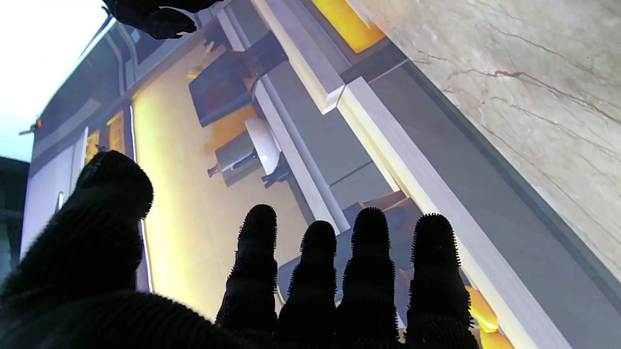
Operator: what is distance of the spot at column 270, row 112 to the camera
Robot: Approximately 55.3 cm.
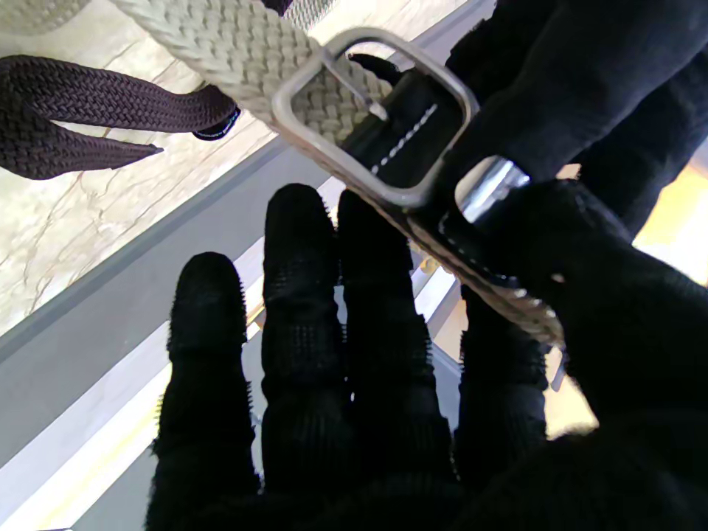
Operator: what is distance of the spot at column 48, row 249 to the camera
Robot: Approximately 32.2 cm.
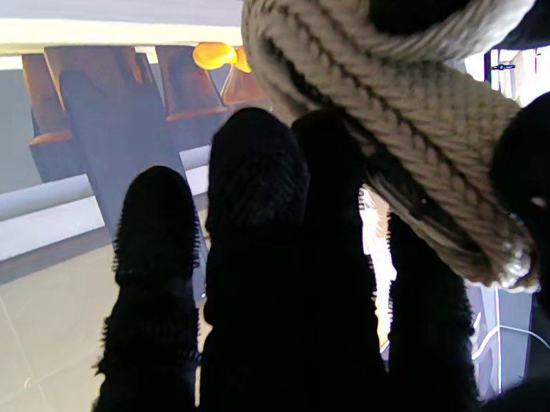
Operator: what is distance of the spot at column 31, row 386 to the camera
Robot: Approximately 31.3 cm.
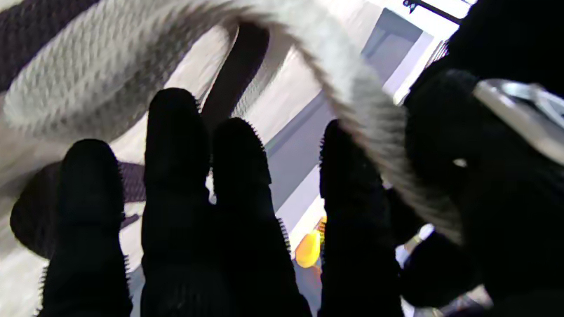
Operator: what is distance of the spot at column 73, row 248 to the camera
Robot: Approximately 9.5 cm.
